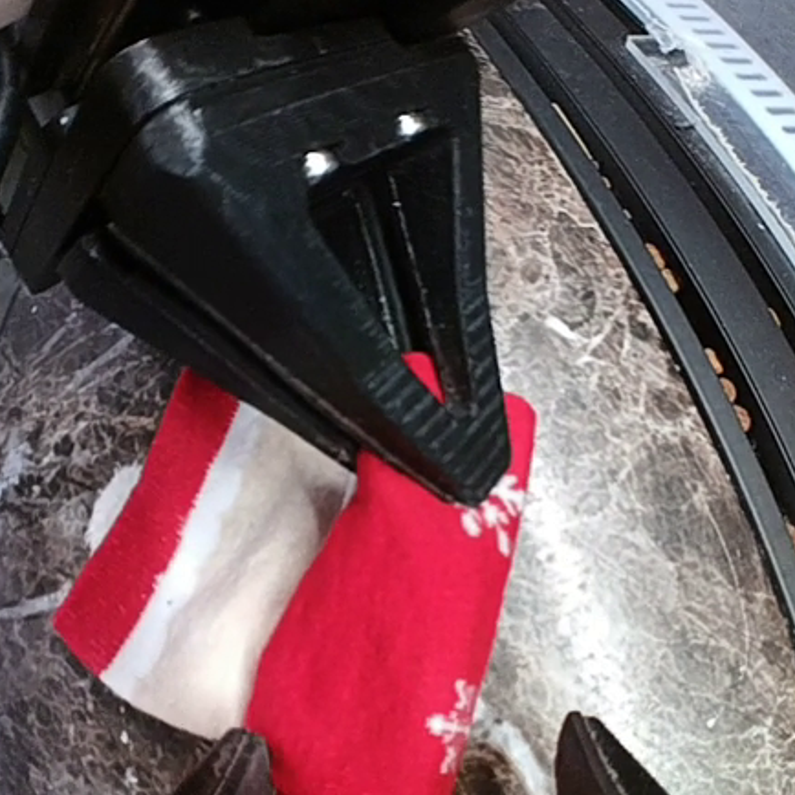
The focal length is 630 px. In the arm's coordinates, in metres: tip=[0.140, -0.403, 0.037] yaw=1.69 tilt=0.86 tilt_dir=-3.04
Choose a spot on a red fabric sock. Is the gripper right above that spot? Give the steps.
Red fabric sock: pixel (376, 654)
Where the gripper would land: (414, 747)
Error right in the picture: about -0.006 m
Error up in the picture: about 0.015 m
Picture right, in the arm's axes = (cos(yaw), sin(yaw)) = (cos(1.69), sin(1.69)) = (-0.119, 0.993)
Picture up, in the arm's axes = (-sin(yaw), cos(yaw)) = (-0.993, -0.119)
Move = error right * picture right + error up * picture up = -0.006 * (-0.119, 0.993) + 0.015 * (-0.993, -0.119) = (-0.014, -0.008) m
Target = tip + move = (0.140, -0.403) + (-0.014, -0.008) = (0.126, -0.411) m
Length of the move = sqrt((-0.014)^2 + (-0.008)^2) = 0.016 m
Lined up (within 0.02 m)? 0.016 < 0.02, so yes
